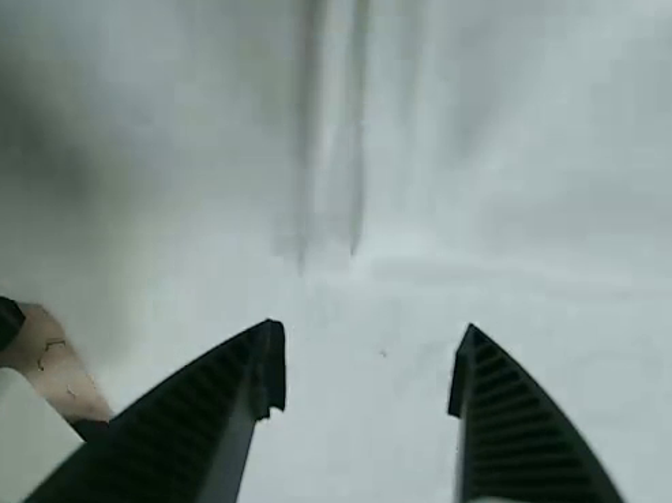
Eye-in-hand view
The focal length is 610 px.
pixel (284, 446) distance from viewpoint:
18.7cm.
depth of pixel (237, 216):
15.7cm.
pixel (288, 222) z-depth:
15.9cm.
pixel (593, 356) depth estimate:
17.9cm.
